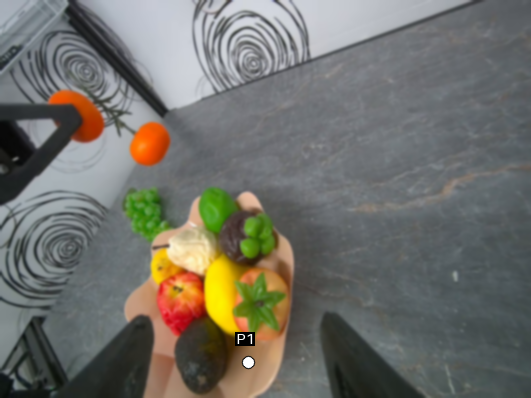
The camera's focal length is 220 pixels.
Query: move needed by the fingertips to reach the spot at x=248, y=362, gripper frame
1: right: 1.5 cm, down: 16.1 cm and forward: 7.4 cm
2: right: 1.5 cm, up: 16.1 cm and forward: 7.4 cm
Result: 1
